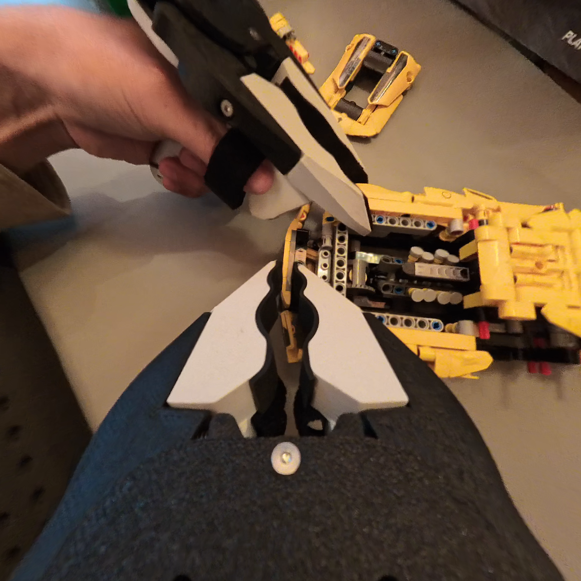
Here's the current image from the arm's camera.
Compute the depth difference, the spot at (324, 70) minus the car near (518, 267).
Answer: 4.5 in.
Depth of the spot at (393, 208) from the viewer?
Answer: 6.0 in.
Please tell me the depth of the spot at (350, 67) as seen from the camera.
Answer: 8.7 in.
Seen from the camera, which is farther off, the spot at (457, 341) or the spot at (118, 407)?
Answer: The spot at (457, 341).
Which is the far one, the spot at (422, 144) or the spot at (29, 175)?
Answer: The spot at (422, 144).
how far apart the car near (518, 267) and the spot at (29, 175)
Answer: 12.6 in.
